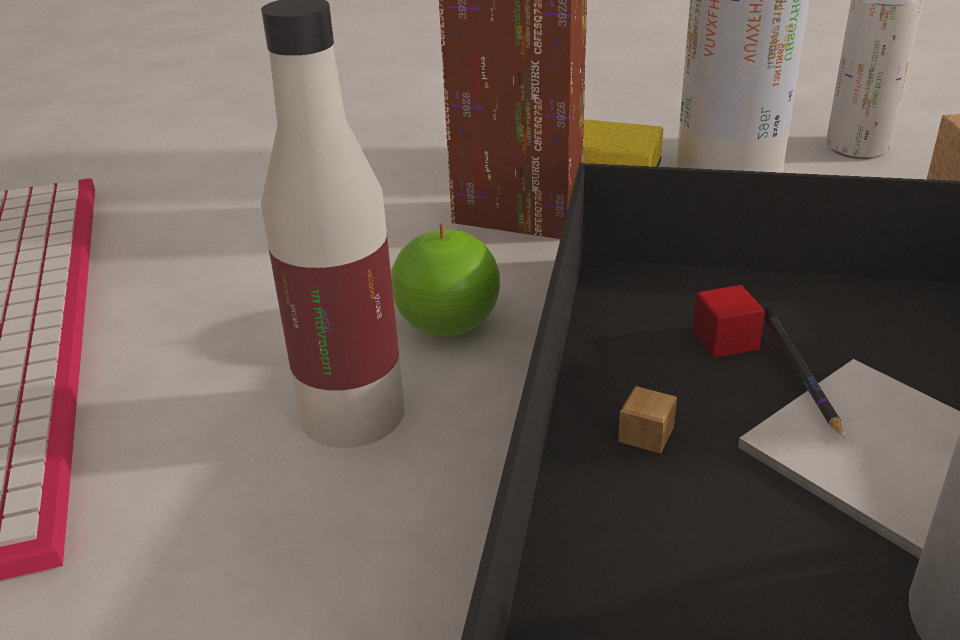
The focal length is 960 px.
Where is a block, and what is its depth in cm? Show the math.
Position in the image: (728, 321)
Opposite edges: (692, 327), (764, 314)
Size in the image = √((764 − 692)² + (327 − 314)²) = 73 px
True size ≈ 4.5 cm
Depth = focal length × true size ÷ size in the image = 960 × 4.5 ÷ 73 = 59.2 cm
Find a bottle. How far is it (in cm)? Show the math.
Position in the image: (327, 241)
Opposite edges: (265, 229), (384, 216)
Size in the image = √((384 − 265)² + (229 − 216)²) = 120 px
True size ≈ 5.7 cm
Depth = focal length × true size ÷ size in the image = 960 × 5.7 ÷ 120 = 45.6 cm
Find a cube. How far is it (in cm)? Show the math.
Position in the image: (647, 419)
Opposite edges: (639, 447), (654, 391)
Size in the image = √((654 − 639)² + (447 − 391)²) = 58 px
True size ≈ 3.1 cm
Depth = focal length × true size ÷ size in the image = 960 × 3.1 ÷ 58 = 51.3 cm
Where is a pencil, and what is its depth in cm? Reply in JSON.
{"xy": [804, 372], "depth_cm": 54.5}
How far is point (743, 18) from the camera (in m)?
0.700
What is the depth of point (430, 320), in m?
0.583
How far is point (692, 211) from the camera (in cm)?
64.6
